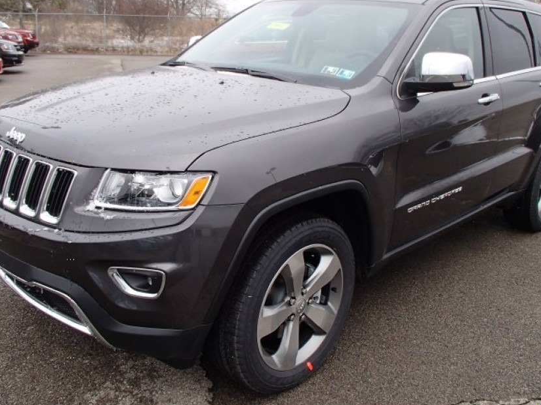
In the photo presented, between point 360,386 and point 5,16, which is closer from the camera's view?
point 360,386

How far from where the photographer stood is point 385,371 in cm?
252

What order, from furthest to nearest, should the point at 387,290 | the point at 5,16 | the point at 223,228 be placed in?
1. the point at 5,16
2. the point at 387,290
3. the point at 223,228

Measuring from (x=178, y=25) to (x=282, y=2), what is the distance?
27.4 meters

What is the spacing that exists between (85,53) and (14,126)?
2711cm

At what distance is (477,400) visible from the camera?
7.79 feet

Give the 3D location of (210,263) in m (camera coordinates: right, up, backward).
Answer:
(-0.22, -0.22, -1.85)

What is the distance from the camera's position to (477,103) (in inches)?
121

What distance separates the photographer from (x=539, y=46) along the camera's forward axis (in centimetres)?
394

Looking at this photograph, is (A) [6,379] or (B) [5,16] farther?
(B) [5,16]

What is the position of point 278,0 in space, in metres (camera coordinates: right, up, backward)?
(0.06, 1.46, -3.65)

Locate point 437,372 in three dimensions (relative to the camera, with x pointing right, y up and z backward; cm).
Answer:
(82, -83, -254)

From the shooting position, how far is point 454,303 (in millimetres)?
3182

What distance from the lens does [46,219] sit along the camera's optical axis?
1.91 metres

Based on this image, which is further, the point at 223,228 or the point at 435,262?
the point at 435,262

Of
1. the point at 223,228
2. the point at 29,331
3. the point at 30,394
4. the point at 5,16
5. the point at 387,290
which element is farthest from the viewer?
the point at 5,16

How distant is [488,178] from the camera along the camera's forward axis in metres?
3.34

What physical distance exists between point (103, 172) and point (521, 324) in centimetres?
249

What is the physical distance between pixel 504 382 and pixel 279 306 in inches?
47.5

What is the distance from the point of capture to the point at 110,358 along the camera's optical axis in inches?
99.3

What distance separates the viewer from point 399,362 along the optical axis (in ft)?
8.52

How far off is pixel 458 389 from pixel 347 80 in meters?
1.59

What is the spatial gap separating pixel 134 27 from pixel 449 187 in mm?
28782
